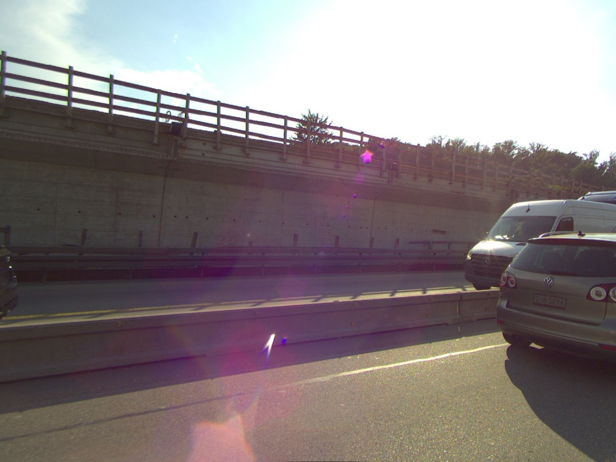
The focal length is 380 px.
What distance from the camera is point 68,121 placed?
1240 centimetres

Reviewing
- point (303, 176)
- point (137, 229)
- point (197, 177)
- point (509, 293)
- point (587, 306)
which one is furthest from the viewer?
point (303, 176)

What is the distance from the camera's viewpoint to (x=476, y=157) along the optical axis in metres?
21.5

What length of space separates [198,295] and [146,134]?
7.62 m

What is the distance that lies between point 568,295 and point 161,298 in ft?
22.8

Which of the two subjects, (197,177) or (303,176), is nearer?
(197,177)

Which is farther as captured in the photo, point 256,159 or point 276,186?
point 276,186

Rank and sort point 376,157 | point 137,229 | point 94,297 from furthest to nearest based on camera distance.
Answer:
1. point 376,157
2. point 137,229
3. point 94,297

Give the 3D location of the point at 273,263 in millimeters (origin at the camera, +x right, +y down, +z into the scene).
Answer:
(-1305, 1202, 14565)

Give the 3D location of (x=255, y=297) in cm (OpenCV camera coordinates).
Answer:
(-110, 136, 808)

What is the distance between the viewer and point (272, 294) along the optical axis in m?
8.64

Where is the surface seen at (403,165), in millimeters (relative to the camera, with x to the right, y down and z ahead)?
(4880, -3195, 19035)

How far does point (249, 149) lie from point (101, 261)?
269 inches

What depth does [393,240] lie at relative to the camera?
18.4 meters

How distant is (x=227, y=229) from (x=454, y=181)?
12770mm

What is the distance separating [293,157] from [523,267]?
42.8 feet

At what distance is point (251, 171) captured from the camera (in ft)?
51.0

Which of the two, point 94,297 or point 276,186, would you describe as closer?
point 94,297

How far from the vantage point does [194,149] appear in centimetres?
1423

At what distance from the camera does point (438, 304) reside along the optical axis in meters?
6.32

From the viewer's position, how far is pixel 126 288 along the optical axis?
30.0 feet

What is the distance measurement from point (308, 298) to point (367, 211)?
11.8 m

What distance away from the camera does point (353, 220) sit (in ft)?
62.2
